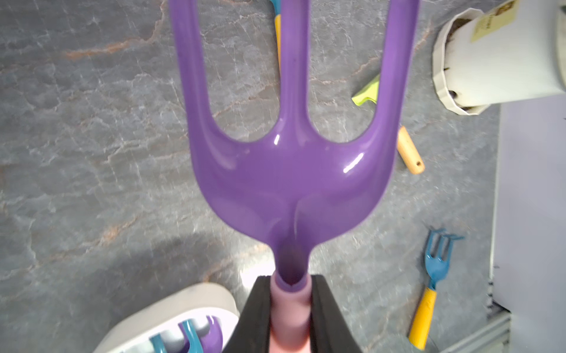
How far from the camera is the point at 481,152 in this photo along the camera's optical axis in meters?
0.408

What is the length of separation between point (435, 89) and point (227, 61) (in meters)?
0.351

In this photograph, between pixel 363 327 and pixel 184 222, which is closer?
pixel 184 222

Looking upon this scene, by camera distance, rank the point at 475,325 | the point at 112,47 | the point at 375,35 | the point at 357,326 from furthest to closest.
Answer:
1. the point at 475,325
2. the point at 357,326
3. the point at 375,35
4. the point at 112,47

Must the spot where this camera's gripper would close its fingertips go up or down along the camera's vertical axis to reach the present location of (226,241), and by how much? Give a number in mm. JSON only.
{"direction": "down", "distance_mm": 29}

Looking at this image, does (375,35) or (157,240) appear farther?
(375,35)

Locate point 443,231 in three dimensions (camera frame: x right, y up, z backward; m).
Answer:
(0.307, -0.105, -0.386)

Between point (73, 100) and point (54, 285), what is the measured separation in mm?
172

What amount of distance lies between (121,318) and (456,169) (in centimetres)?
56.2

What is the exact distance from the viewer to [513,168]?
42.9cm

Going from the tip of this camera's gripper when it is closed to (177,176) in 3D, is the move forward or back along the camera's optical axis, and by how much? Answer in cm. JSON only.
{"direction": "forward", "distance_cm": 13.0}

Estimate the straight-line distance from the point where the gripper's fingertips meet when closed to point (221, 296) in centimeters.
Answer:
15.8

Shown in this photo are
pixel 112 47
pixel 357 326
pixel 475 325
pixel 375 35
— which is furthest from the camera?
pixel 475 325

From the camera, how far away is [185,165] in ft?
0.745

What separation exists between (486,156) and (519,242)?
0.704 ft

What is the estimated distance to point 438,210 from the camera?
1.236 feet

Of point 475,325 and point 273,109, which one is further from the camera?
point 475,325

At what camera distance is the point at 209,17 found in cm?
22.3

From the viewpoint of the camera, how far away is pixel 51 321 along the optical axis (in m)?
0.199

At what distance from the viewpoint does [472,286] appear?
1.436ft

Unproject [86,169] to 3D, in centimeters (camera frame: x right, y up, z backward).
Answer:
(-19.8, 0.4, -19.8)

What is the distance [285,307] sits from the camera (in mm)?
73

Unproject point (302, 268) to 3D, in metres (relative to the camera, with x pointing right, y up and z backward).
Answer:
(0.007, -0.035, -0.079)

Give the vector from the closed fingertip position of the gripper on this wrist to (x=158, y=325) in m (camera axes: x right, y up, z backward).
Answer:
(-0.112, -0.075, -0.080)

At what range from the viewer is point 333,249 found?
0.304m

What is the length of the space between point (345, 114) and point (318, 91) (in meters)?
0.052

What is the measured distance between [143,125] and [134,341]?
18.7 cm
